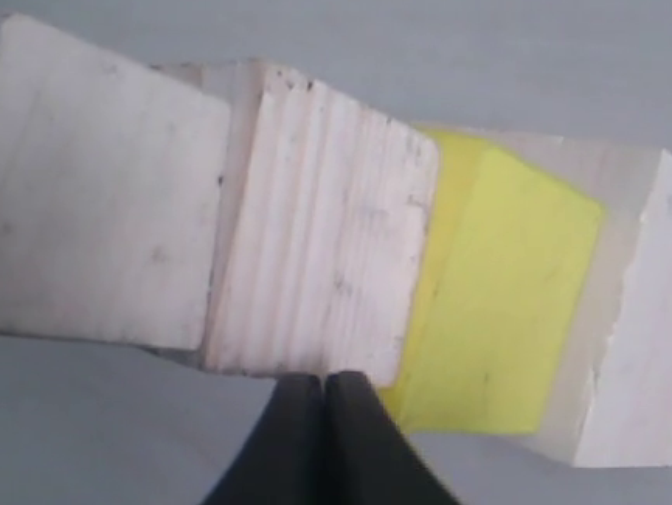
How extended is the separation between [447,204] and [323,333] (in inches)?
1.46

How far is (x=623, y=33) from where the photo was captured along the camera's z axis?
0.28 m

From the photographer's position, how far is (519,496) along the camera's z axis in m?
0.28

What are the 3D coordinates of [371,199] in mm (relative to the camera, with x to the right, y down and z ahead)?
(6, -10, 138)

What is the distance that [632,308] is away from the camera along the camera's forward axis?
0.19 metres

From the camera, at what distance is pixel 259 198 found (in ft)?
0.40

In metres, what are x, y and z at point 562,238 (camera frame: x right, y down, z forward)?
(0.053, -0.003, 0.180)

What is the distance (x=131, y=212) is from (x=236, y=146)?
20mm

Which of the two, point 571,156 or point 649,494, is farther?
point 649,494

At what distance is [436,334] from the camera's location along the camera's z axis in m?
0.15

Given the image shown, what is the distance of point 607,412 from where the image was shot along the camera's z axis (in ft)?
0.64

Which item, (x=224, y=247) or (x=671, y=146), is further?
(x=671, y=146)

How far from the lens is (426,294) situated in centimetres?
15.1

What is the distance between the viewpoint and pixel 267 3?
1.351 ft

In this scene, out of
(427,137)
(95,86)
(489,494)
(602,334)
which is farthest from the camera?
(489,494)

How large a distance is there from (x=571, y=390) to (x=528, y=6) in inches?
7.04

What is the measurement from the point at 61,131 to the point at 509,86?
239 mm

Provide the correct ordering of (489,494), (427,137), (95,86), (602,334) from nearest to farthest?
(95,86), (427,137), (602,334), (489,494)

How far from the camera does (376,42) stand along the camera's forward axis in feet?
1.17

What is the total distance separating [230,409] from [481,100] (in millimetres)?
188

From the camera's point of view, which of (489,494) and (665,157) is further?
(489,494)

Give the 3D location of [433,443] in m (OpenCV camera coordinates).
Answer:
(0.038, 0.073, 0.301)

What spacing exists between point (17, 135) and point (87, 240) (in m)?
0.02
